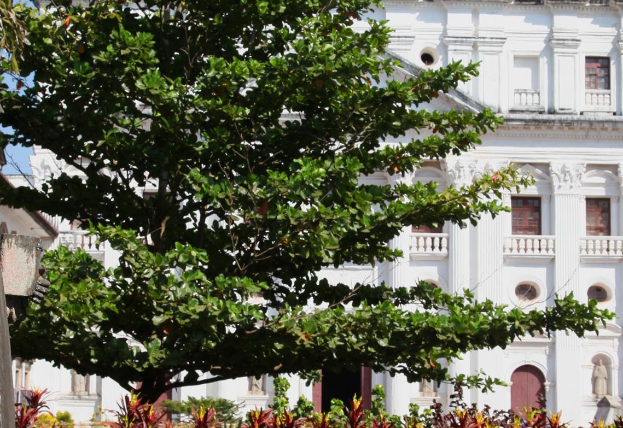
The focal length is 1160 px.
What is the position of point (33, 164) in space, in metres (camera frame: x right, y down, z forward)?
(-6.33, -1.13, 26.11)

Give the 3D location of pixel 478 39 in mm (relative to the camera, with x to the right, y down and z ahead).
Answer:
(4997, -5232, 34447)

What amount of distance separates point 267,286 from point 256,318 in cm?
68

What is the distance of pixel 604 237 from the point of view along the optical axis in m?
33.9

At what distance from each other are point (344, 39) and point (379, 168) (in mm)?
1306

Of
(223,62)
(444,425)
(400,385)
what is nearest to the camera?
(223,62)

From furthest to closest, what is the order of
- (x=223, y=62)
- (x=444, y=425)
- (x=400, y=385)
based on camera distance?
(x=400, y=385) > (x=444, y=425) > (x=223, y=62)

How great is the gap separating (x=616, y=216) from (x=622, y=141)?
2193 millimetres

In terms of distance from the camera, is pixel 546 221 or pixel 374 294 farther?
pixel 546 221

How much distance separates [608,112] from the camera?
34372mm

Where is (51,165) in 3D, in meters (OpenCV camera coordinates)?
(-5.86, -1.10, 25.92)

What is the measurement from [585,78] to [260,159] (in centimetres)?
2572

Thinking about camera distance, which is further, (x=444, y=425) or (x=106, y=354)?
(x=444, y=425)

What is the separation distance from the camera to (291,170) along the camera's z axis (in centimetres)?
1058

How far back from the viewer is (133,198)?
1092 centimetres

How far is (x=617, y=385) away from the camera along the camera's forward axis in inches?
1315

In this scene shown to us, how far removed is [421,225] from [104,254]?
1793 cm

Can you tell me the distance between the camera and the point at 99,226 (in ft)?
32.3

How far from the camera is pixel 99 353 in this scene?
971 cm

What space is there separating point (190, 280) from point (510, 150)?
1004 inches

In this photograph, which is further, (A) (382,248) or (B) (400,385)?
(B) (400,385)

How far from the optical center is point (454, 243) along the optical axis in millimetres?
33661

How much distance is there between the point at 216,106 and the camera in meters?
9.83
